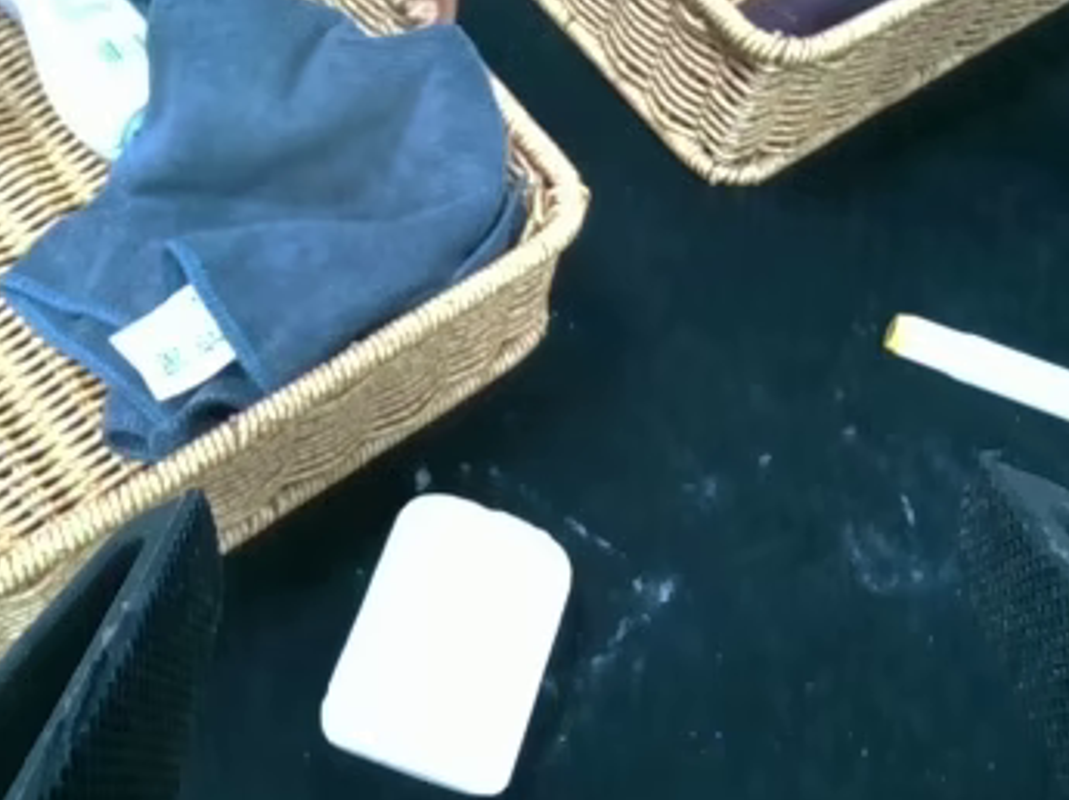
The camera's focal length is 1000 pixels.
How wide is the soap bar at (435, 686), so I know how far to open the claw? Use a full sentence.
Width-wise, the soap bar at (435, 686) comes in at 5.8cm.
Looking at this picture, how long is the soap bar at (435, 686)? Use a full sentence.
The estimated length of the soap bar at (435, 686) is 8.4cm.
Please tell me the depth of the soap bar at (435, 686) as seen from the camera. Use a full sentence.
From the viewpoint of this photo, the soap bar at (435, 686) is 29.8cm away.
